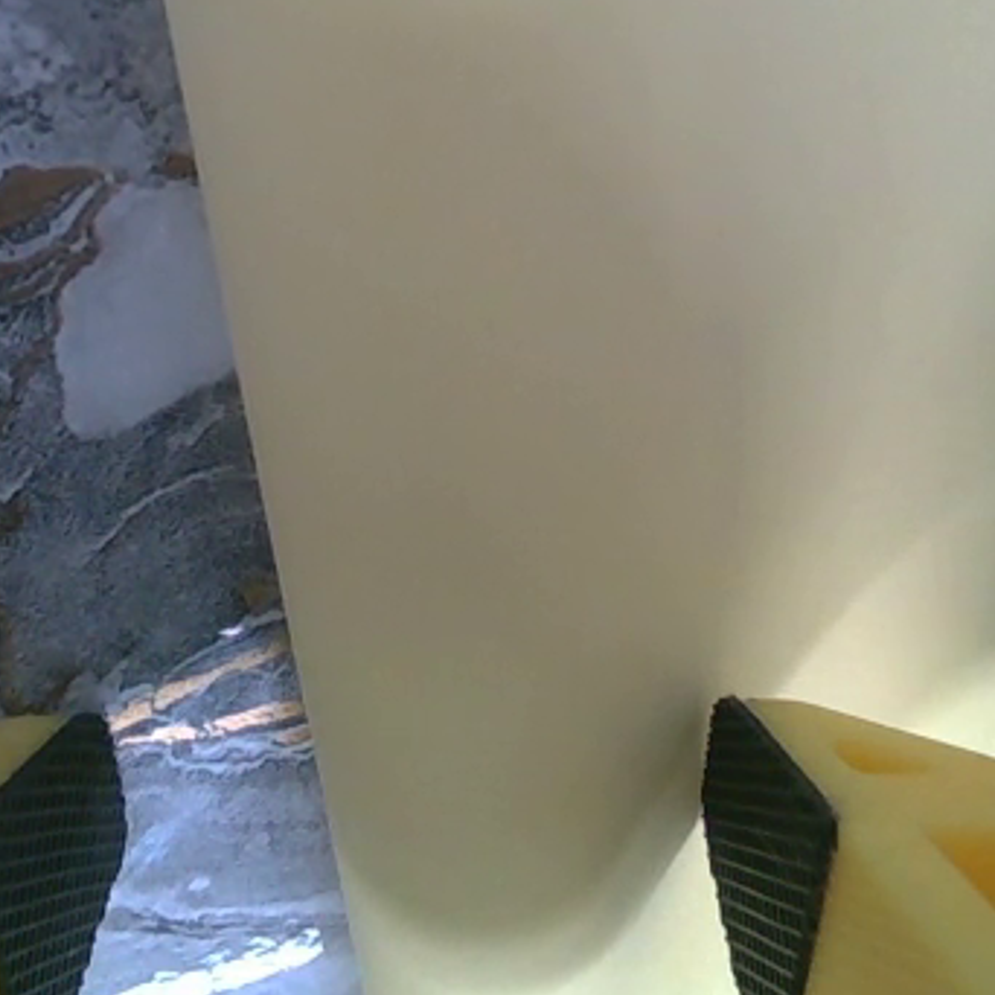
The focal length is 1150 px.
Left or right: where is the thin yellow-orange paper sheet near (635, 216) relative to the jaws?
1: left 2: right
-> 2
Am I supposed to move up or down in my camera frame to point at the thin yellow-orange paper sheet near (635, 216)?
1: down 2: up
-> 2
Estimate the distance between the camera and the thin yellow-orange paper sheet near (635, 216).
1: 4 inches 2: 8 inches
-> 1
